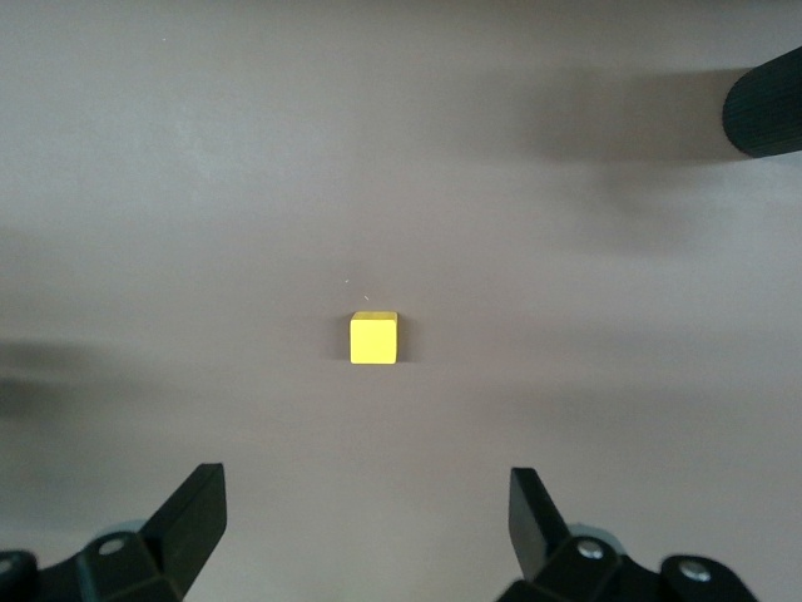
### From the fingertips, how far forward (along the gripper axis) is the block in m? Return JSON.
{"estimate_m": 0.365}

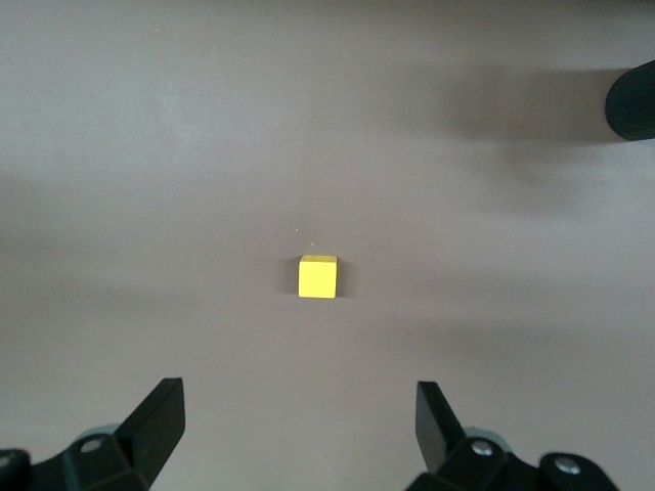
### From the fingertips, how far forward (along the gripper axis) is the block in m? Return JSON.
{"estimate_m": 0.369}

